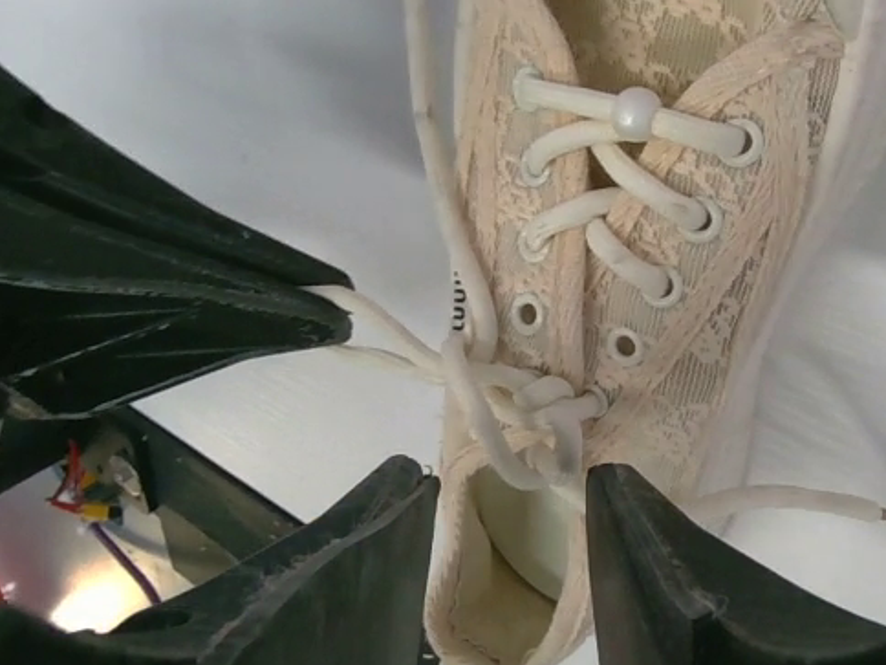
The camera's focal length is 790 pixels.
> Please estimate how far the sneaker lies ahead of the gripper tips along its pointing axis.
4.2 cm
> left or right of the jaws: the sneaker
Right
